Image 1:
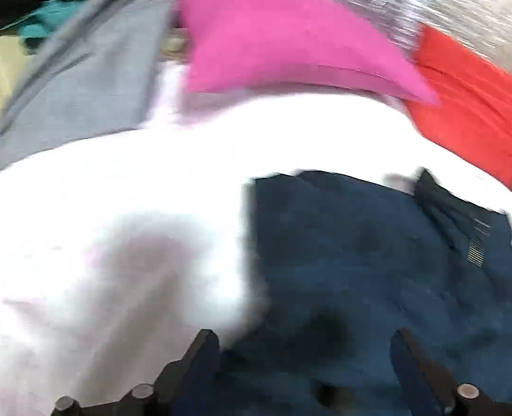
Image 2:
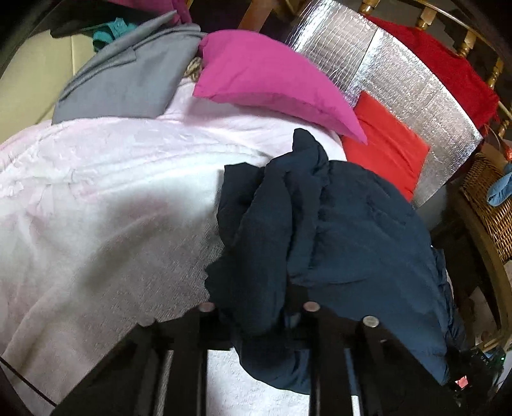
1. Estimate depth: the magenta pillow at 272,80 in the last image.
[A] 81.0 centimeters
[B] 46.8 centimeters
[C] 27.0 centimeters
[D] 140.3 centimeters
[C] 27.0 centimeters
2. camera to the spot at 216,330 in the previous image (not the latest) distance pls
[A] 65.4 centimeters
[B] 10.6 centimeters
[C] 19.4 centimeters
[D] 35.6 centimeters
[C] 19.4 centimeters
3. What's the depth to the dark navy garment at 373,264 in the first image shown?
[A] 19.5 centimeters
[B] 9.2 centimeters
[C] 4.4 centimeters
[A] 19.5 centimeters
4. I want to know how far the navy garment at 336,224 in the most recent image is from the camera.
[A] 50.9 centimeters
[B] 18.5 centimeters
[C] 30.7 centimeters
[B] 18.5 centimeters
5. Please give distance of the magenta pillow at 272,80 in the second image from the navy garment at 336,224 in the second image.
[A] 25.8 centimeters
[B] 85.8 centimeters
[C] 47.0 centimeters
[A] 25.8 centimeters
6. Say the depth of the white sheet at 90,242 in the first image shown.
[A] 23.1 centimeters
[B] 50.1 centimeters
[A] 23.1 centimeters
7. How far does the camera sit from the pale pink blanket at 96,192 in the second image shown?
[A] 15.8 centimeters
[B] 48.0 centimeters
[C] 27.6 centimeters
[A] 15.8 centimeters
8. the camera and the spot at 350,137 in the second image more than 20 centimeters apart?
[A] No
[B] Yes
[B] Yes
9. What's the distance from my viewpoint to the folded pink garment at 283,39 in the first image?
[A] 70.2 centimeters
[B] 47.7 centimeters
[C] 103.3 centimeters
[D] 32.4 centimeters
[D] 32.4 centimeters
